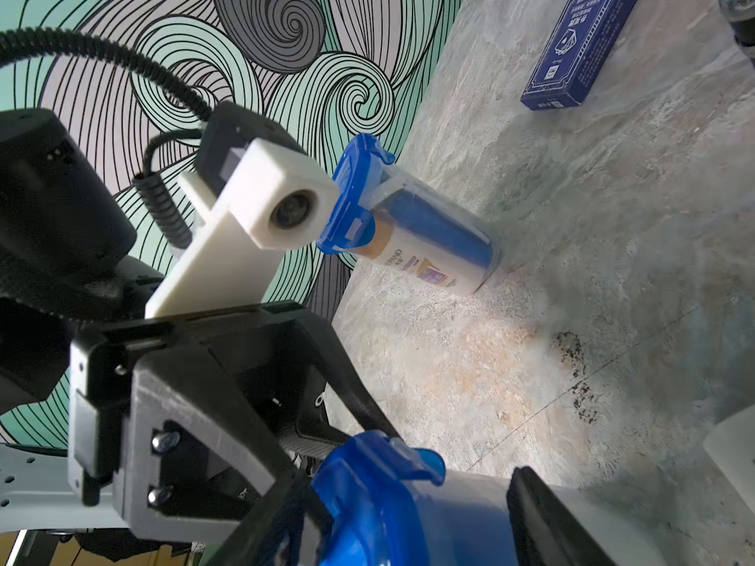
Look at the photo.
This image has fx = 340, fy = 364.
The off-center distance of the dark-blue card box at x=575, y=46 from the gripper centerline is 14 cm right.
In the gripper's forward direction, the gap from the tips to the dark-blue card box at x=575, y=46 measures 26 cm.
